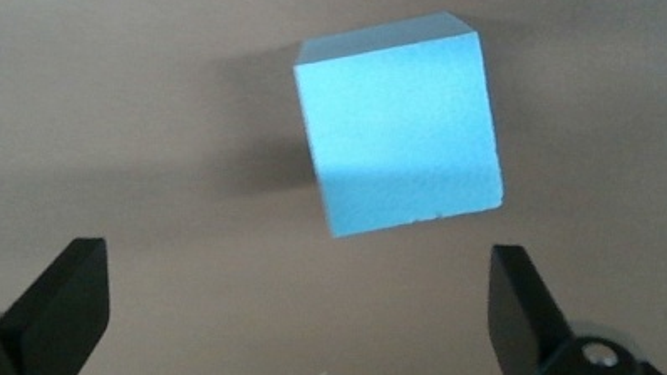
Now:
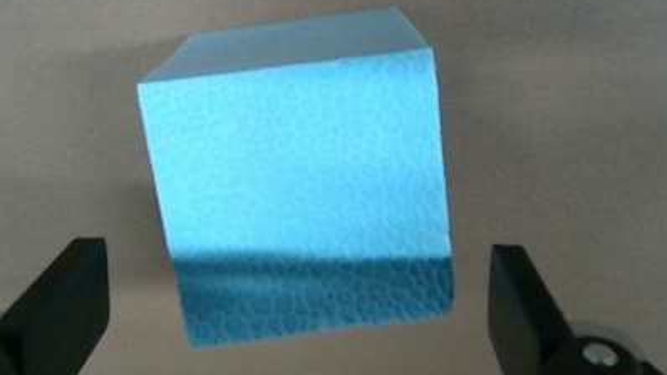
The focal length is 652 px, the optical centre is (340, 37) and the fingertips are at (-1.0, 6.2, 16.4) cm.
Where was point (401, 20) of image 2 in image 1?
[451, 18]
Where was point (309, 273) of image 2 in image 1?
[409, 183]
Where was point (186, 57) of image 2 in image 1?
[313, 51]
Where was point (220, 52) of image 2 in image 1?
[334, 47]
